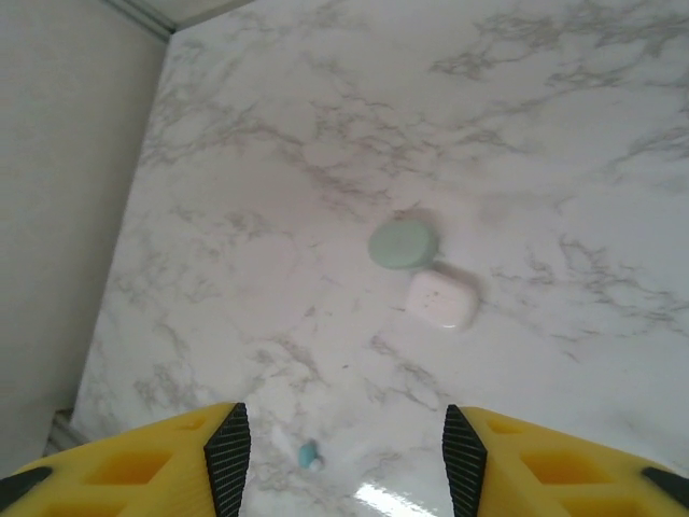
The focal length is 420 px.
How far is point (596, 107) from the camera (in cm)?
31.9
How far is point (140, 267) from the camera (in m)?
0.663
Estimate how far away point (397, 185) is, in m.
0.411
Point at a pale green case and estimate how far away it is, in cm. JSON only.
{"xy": [404, 243], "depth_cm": 36.7}
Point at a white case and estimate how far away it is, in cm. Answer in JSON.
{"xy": [441, 298], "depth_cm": 33.9}
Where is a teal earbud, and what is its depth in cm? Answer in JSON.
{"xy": [309, 456], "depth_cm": 39.7}
